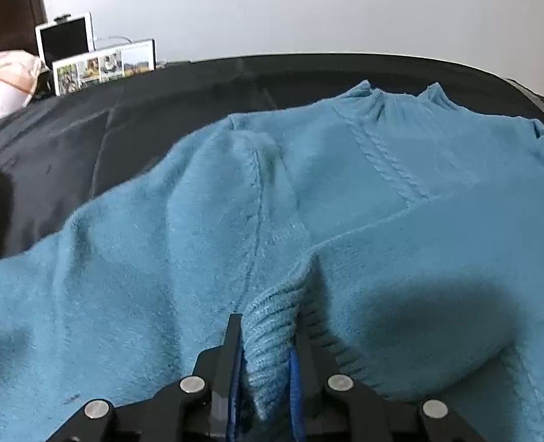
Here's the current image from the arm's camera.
Is pixel <82, 285> less than 0.2 metres away from where the picture was taken?
Yes
Let me know the depth of pixel <181, 197>. Give it in m.
Close to 0.184 metres.
Is pixel <81, 118> less than 0.4 metres away from where the picture was taken?
Yes
